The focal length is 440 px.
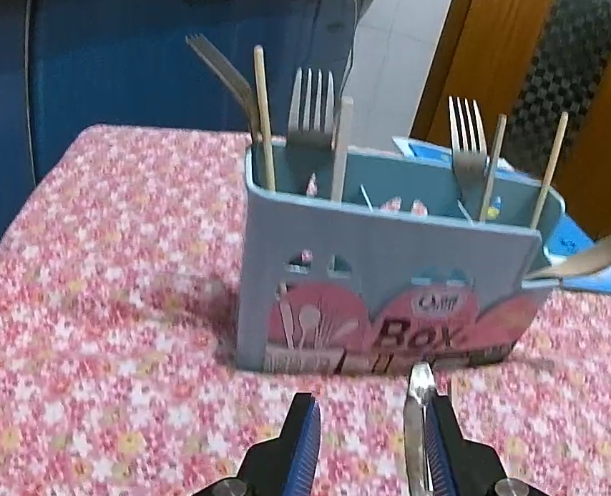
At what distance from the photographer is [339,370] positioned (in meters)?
0.248

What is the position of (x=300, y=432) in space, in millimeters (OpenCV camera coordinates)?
(-2, 45, 101)

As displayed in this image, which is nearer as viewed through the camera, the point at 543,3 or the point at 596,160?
the point at 543,3

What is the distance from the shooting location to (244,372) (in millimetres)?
240

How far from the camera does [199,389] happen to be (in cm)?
22.2

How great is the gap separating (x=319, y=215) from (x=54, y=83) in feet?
1.658

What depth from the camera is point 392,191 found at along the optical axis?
0.252 meters

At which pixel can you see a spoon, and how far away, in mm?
[595, 253], 222 mm

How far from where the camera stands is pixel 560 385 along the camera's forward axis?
0.831 feet

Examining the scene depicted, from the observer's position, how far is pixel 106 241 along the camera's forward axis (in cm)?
31.1

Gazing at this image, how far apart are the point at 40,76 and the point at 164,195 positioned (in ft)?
0.965

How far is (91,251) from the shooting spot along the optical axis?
29.7 cm

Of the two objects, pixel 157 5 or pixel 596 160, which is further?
pixel 596 160

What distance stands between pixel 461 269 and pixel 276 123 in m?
1.059

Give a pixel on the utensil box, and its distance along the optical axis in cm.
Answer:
(380,276), 20.7 cm

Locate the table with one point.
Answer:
(93,263)

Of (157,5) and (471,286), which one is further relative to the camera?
(157,5)

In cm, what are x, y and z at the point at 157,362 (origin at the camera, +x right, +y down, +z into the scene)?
(-8.5, 6.2, 23.3)

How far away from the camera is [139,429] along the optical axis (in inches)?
7.71

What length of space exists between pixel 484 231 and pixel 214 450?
166 mm
